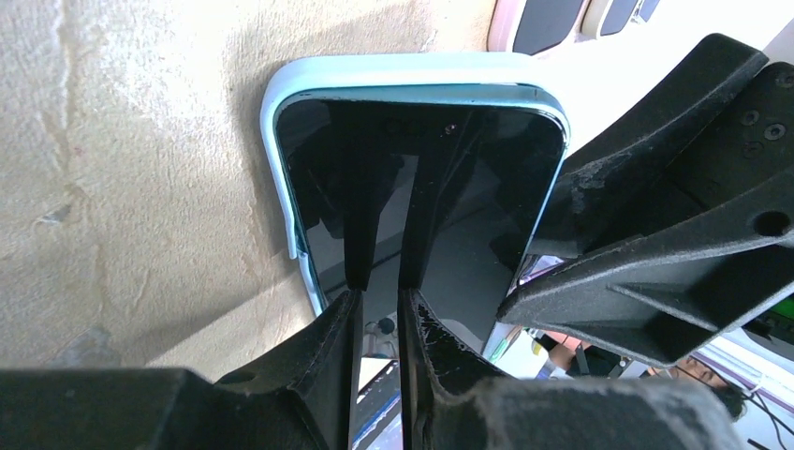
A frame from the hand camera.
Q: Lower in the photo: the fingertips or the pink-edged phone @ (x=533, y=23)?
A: the fingertips
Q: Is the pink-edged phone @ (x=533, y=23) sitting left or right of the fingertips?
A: right
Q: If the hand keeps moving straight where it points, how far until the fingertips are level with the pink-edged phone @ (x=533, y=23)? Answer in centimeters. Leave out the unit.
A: 9.8
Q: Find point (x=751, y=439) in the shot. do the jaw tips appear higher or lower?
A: higher
